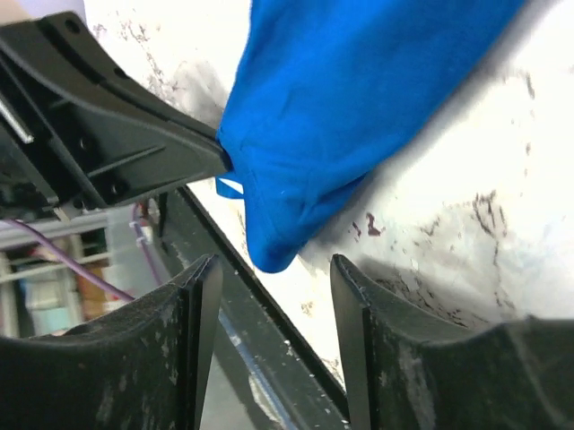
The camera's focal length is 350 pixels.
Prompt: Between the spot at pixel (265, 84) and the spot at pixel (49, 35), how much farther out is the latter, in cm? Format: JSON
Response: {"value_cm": 4.4}

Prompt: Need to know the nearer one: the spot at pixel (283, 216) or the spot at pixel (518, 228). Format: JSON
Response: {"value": "spot at pixel (518, 228)"}

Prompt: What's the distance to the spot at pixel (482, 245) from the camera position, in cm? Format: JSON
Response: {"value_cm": 10.7}

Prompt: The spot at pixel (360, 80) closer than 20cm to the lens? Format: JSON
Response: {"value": true}

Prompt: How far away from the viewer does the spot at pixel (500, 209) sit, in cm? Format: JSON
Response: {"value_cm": 10.0}

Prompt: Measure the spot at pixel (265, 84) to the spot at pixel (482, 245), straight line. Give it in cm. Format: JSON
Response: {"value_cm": 9.5}

